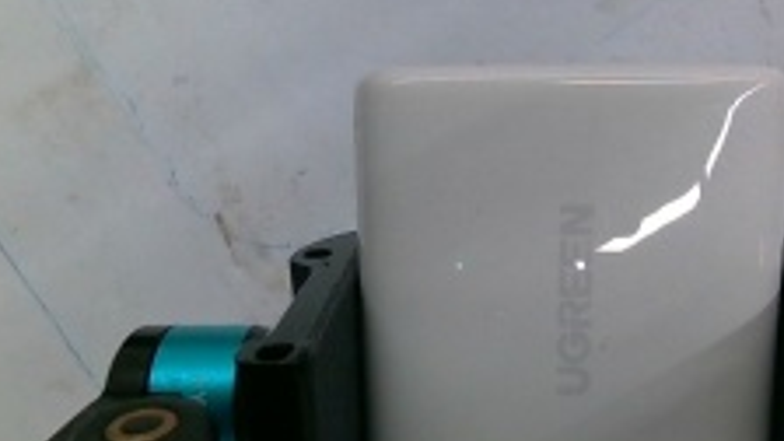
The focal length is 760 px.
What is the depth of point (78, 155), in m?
0.216
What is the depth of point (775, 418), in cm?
9.5
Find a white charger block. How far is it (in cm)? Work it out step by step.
Position in the image: (568, 187)
Endpoints: (365, 290), (775, 290)
Span in the image = 775 - 365 = 410 px
Physical span ≈ 5.0 cm
Depth = focal length * physical span / span in the image = 760 * 5.0 / 410 = 9.3 cm
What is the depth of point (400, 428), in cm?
9.5
